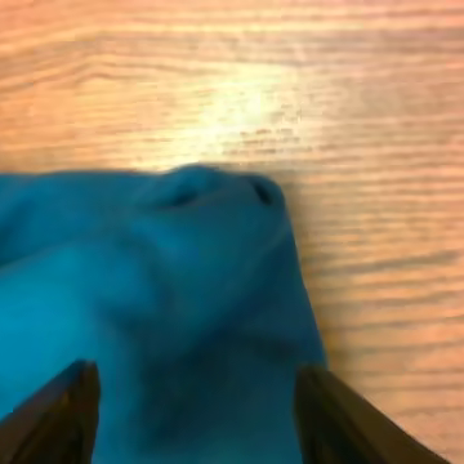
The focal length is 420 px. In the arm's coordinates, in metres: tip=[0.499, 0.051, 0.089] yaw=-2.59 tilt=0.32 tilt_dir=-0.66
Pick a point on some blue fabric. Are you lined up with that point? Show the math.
Blue fabric: pixel (19, 275)
Where the gripper would land: (212, 308)
Gap right in the picture ≈ -0.067 m
Gap up in the picture ≈ 0.012 m
Picture right, in the arm's axes = (cos(yaw), sin(yaw)) = (cos(-2.59), sin(-2.59)) = (-0.852, -0.524)
Picture up, in the arm's axes = (-sin(yaw), cos(yaw)) = (0.524, -0.852)
Move = gap right × picture right + gap up × picture up = -0.067 × (-0.852, -0.524) + 0.012 × (0.524, -0.852) = (0.063, 0.025) m
Goal = tip + move = (0.499, 0.051) + (0.063, 0.025) = (0.562, 0.076) m
Length of the move = √(0.063² + 0.025²) = 0.068 m
Lined up (within 0.02 m)? 0.068 ≥ 0.02, so no
